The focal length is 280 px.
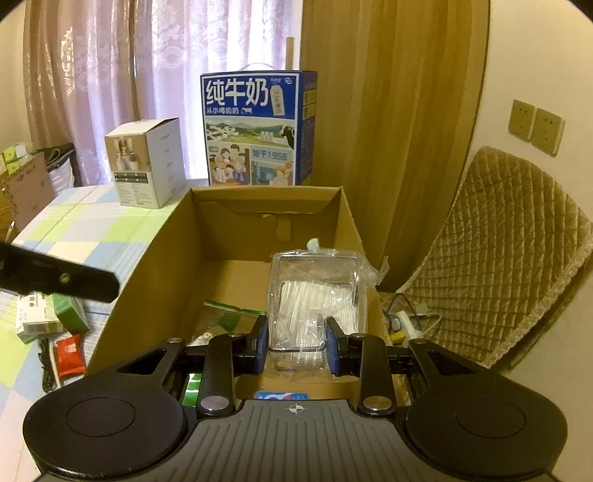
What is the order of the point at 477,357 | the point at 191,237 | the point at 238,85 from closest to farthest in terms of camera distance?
the point at 191,237, the point at 238,85, the point at 477,357

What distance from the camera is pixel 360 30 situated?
0.47 meters

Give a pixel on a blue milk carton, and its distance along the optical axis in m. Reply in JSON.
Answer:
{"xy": [256, 129], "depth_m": 0.495}

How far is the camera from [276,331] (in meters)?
0.13

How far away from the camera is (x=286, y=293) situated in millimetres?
145

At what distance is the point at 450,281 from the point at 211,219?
2.008ft

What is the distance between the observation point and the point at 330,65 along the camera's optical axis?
52.3 cm

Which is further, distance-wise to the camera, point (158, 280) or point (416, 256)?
point (416, 256)

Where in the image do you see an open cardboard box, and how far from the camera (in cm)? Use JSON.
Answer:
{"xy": [162, 259], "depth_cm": 28.1}

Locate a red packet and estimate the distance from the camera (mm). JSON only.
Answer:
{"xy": [69, 353], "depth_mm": 255}

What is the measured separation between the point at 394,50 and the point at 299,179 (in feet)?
1.33

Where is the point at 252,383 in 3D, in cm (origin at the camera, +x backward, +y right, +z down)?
(-26.8, -4.6, 13.4)

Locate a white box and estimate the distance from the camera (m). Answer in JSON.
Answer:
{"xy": [148, 163], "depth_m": 0.490}

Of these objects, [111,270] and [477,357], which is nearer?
[111,270]

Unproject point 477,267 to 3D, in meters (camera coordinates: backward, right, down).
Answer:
(-0.557, 0.427, 0.026)

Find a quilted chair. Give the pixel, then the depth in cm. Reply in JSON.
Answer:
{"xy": [511, 259], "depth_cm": 44.7}

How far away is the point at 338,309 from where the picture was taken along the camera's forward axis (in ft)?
0.46

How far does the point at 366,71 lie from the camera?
1.742 feet

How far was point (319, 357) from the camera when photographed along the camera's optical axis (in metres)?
0.12

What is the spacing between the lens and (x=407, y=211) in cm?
78.8

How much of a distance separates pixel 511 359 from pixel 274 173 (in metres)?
0.68

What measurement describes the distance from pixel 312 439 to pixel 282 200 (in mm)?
339

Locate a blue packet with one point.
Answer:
(283, 396)
